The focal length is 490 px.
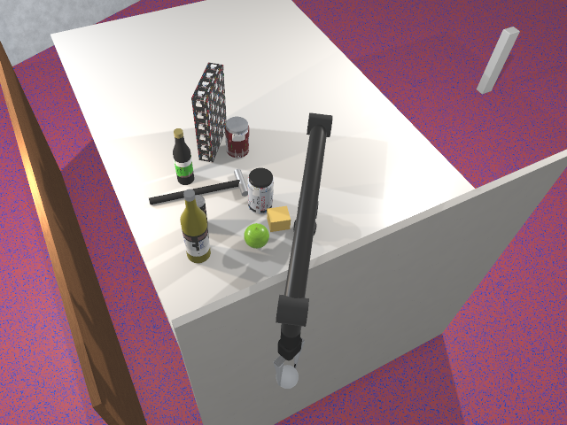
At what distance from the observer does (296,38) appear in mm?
2330

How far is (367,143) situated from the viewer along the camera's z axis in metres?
1.913

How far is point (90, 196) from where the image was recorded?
9.128 ft

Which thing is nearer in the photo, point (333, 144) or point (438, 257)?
point (438, 257)

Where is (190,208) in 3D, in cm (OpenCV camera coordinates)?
(-26.0, -1.1, 135.6)

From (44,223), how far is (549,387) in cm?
222.4

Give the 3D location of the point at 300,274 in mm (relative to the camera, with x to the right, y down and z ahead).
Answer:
(37, 133, 1036)

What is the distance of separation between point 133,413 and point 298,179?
1.003 metres

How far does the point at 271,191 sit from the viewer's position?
5.262 ft

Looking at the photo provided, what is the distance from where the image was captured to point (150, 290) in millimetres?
2435

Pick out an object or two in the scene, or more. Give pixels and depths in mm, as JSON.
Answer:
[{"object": "box", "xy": [209, 112], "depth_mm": 1629}, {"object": "bottle", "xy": [182, 159], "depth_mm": 1635}, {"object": "hammer", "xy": [205, 189], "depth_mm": 1700}]

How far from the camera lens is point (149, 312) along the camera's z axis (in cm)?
236.3

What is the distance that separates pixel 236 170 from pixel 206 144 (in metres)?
0.140

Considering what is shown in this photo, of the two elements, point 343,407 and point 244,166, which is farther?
point 343,407

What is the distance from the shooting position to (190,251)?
1.492 m

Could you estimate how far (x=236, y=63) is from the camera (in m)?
2.187

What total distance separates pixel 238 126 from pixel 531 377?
5.819 feet

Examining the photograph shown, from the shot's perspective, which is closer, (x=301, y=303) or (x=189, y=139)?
(x=301, y=303)
